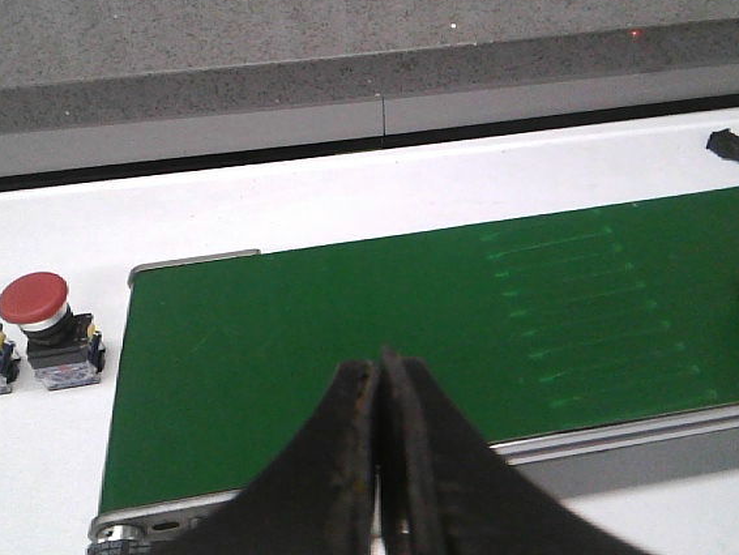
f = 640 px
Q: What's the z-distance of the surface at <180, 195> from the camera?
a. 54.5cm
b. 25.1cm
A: a
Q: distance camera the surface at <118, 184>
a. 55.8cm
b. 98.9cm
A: a
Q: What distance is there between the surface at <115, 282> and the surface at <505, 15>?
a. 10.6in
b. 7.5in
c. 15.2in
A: c
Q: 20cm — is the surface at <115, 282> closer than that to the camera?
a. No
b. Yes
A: a
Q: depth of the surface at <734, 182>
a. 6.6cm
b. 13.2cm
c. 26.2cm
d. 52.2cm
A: d
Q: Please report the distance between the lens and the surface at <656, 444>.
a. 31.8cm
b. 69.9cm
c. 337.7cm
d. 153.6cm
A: a
